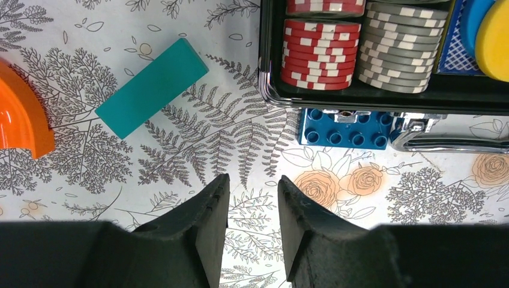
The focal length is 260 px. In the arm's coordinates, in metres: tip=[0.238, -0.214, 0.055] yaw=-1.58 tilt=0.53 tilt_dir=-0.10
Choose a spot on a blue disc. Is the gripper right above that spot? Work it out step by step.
Blue disc: pixel (472, 15)
Spot straight below the gripper: (249, 151)
Gap right in the picture: about 0.115 m
Gap up in the picture: about 0.087 m
Picture right, in the arm's axes = (cos(yaw), sin(yaw)) = (cos(-1.58), sin(-1.58)) = (-0.009, -1.000)
Picture up, in the arm's axes = (-sin(yaw), cos(yaw)) = (1.000, -0.009)
Move = gap right * picture right + gap up * picture up = 0.115 * (-0.009, -1.000) + 0.087 * (1.000, -0.009) = (0.086, -0.116) m
New position = tip + move = (0.238, -0.214) + (0.086, -0.116) = (0.324, -0.330) m
Distance to move = sqrt(0.086^2 + (-0.116)^2) = 0.144 m
Lined up (within 0.02 m)? 0.144 >= 0.02, so no
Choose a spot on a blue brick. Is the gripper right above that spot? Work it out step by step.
Blue brick: pixel (365, 134)
Spot straight below the gripper: (249, 151)
Gap right in the picture: about 0.081 m
Gap up in the picture: about 0.016 m
Picture right, in the arm's axes = (cos(yaw), sin(yaw)) = (cos(-1.58), sin(-1.58)) = (-0.009, -1.000)
Picture up, in the arm's axes = (-sin(yaw), cos(yaw)) = (1.000, -0.009)
Move = gap right * picture right + gap up * picture up = 0.081 * (-0.009, -1.000) + 0.016 * (1.000, -0.009) = (0.015, -0.081) m
New position = tip + move = (0.238, -0.214) + (0.015, -0.081) = (0.253, -0.295) m
Distance to move = sqrt(0.015^2 + (-0.081)^2) = 0.082 m
Lined up (within 0.02 m)? 0.082 >= 0.02, so no
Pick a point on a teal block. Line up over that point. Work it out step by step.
Teal block: pixel (177, 69)
Spot straight below the gripper: (249, 151)
Gap right in the picture: about -0.045 m
Gap up in the picture: about 0.060 m
Picture right, in the arm's axes = (cos(yaw), sin(yaw)) = (cos(-1.58), sin(-1.58)) = (-0.009, -1.000)
Picture up, in the arm's axes = (-sin(yaw), cos(yaw)) = (1.000, -0.009)
Move = gap right * picture right + gap up * picture up = -0.045 * (-0.009, -1.000) + 0.060 * (1.000, -0.009) = (0.060, 0.044) m
New position = tip + move = (0.238, -0.214) + (0.060, 0.044) = (0.298, -0.170) m
Distance to move = sqrt(0.060^2 + 0.044^2) = 0.074 m
Lined up to begin with (within 0.02 m)? 0.074 >= 0.02, so no
